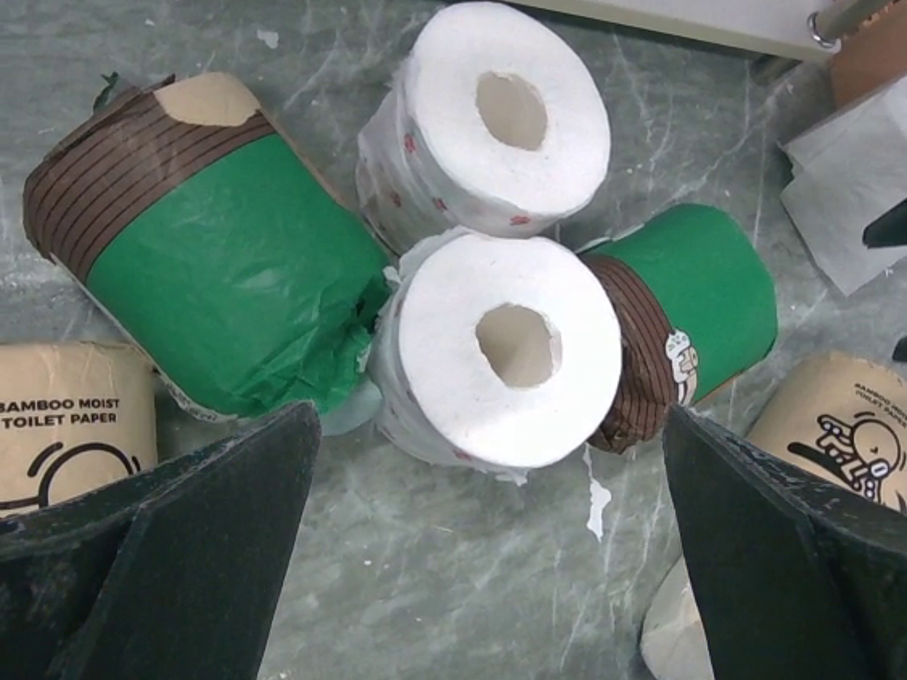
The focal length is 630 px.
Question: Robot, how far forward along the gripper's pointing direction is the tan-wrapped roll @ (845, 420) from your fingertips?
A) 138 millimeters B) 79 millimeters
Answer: A) 138 millimeters

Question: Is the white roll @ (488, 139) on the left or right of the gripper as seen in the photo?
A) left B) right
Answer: A) left

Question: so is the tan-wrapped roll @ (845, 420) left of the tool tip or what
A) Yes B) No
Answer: B) No

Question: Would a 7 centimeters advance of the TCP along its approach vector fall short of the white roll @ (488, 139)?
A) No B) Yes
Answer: B) Yes

